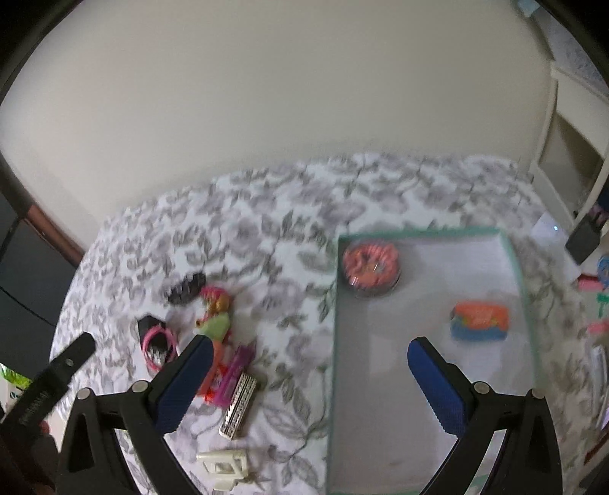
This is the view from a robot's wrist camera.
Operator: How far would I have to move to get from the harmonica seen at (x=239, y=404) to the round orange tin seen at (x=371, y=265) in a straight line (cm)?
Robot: 21.1 cm.
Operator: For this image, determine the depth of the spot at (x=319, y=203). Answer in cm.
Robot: 35.9 cm.
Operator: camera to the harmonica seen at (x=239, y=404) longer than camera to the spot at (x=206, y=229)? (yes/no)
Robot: No.
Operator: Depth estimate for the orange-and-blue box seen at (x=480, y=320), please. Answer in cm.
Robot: 19.0 cm.
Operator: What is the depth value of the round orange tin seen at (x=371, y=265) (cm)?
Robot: 25.0 cm.
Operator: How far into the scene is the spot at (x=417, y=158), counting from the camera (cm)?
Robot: 37.5 cm.
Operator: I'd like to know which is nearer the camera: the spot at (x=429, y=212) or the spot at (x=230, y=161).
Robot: The spot at (x=429, y=212).
